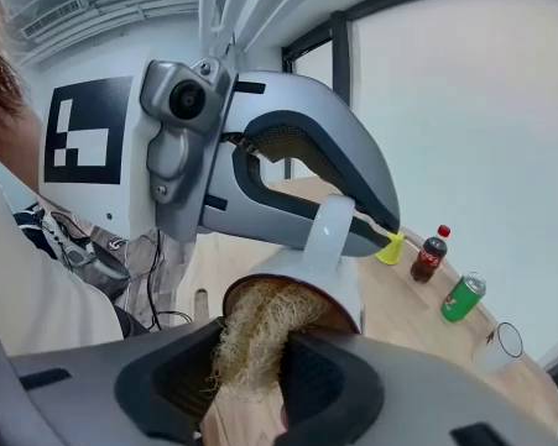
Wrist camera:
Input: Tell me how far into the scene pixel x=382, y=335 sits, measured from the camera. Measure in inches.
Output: 13.0 in
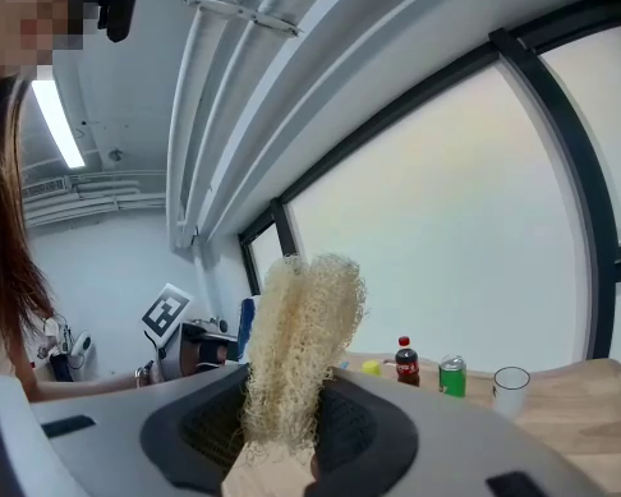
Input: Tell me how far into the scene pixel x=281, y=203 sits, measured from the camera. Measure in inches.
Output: 62.1 in
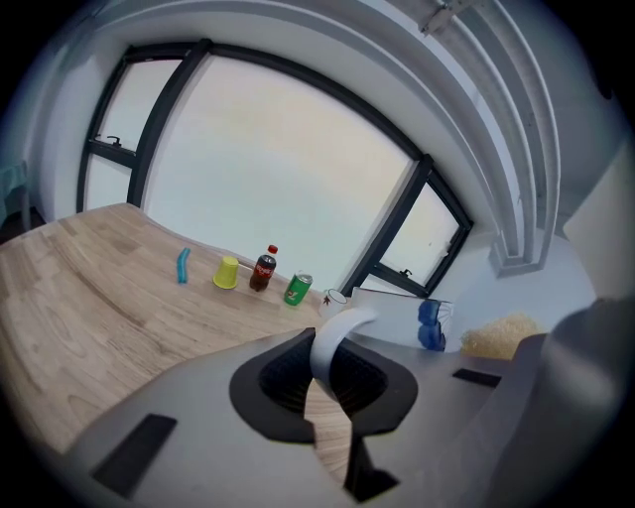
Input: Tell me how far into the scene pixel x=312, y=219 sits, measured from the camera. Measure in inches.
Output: 35.4 in
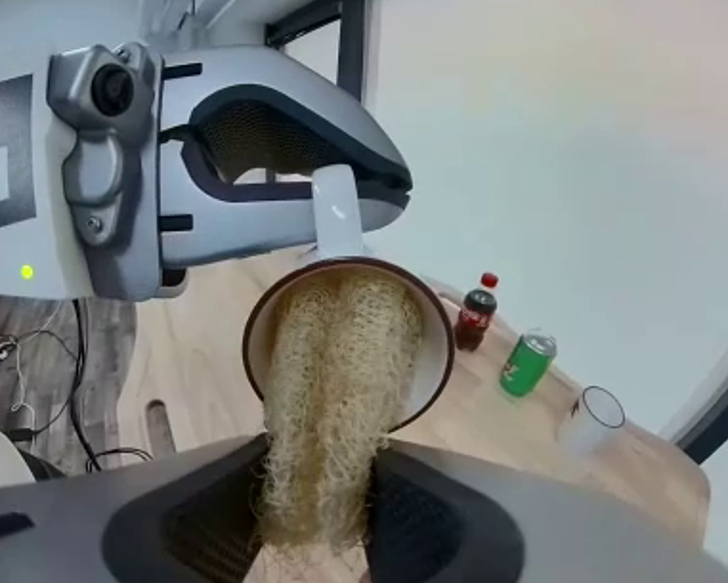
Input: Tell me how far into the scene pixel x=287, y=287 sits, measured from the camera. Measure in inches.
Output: 4.2 in
